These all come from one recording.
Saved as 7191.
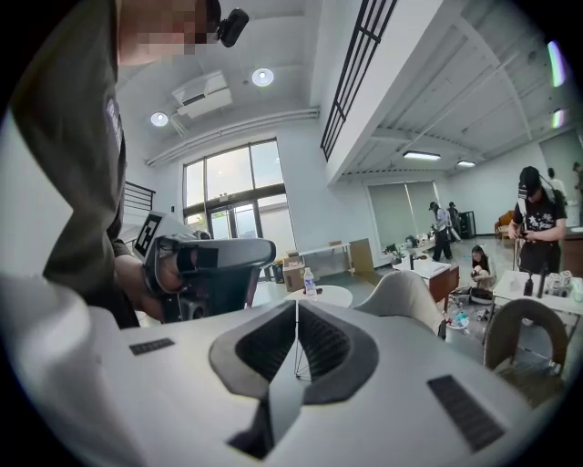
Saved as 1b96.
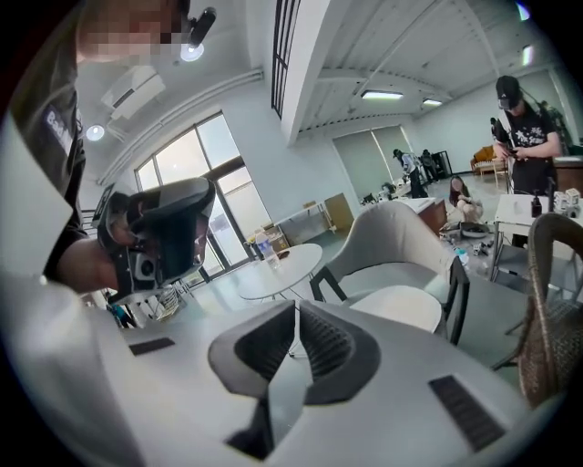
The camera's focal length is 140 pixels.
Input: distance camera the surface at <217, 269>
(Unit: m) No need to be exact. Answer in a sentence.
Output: The surface at <217, 269> lies at roughly 3.5 meters from the camera.
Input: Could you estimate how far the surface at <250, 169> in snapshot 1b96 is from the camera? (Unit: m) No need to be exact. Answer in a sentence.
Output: The camera is separated from the surface at <250, 169> in snapshot 1b96 by 3.1 meters.
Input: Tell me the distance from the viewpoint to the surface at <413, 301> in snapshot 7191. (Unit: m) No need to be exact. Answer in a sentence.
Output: As far as I can tell, the surface at <413, 301> in snapshot 7191 is 0.6 meters from the camera.
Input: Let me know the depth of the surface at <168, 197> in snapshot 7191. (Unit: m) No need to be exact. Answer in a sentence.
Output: The surface at <168, 197> in snapshot 7191 lies at roughly 3.6 meters from the camera.
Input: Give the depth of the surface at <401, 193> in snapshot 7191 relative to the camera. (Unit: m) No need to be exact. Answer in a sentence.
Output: The camera sees the surface at <401, 193> in snapshot 7191 at a depth of 3.9 meters.
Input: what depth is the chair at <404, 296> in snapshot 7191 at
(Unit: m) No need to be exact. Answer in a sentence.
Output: The chair at <404, 296> in snapshot 7191 lies at roughly 0.6 meters from the camera.
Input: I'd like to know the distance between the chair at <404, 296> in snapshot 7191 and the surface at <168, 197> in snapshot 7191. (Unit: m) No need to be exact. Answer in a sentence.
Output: The distance of the chair at <404, 296> in snapshot 7191 from the surface at <168, 197> in snapshot 7191 is about 5.9 meters.
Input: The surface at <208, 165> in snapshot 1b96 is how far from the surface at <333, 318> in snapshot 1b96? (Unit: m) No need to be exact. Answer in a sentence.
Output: The actual distance between the surface at <333, 318> in snapshot 1b96 and the surface at <208, 165> in snapshot 1b96 is close to 4.3 meters.
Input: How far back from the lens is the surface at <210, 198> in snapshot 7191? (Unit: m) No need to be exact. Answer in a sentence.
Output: The distance between the camera and the surface at <210, 198> in snapshot 7191 comes out to 3.9 meters.
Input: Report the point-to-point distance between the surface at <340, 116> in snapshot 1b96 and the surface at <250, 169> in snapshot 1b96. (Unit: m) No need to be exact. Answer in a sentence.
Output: The Euclidean distance from the surface at <340, 116> in snapshot 1b96 to the surface at <250, 169> in snapshot 1b96 measures 2.8 meters.
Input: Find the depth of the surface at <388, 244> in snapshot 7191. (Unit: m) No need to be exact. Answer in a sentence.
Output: Seen from the camera, the surface at <388, 244> in snapshot 7191 lies at a depth of 3.8 meters.
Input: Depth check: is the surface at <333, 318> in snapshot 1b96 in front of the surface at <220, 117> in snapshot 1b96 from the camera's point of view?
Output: yes
